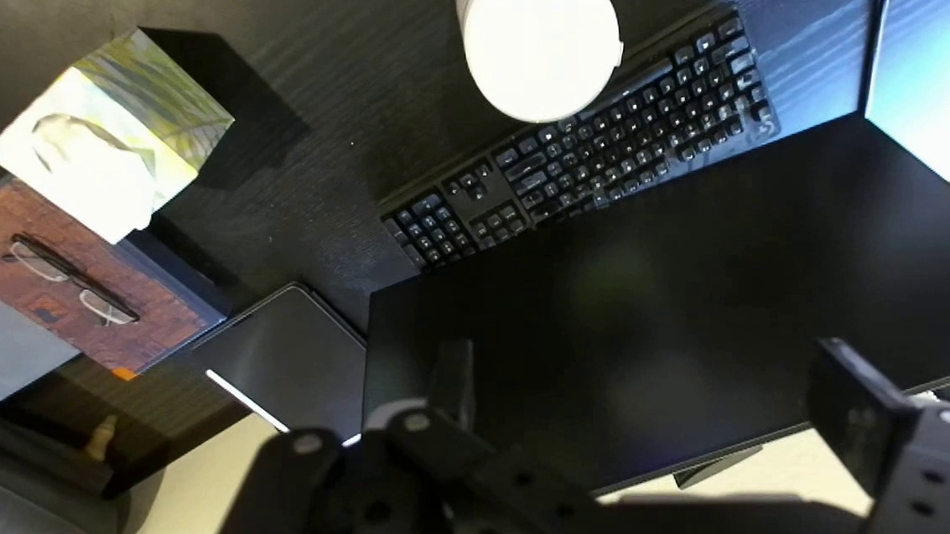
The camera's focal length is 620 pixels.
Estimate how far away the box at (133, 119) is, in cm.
54.3
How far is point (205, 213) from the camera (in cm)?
66.8
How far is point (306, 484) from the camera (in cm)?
9.8
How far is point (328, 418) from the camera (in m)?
0.849
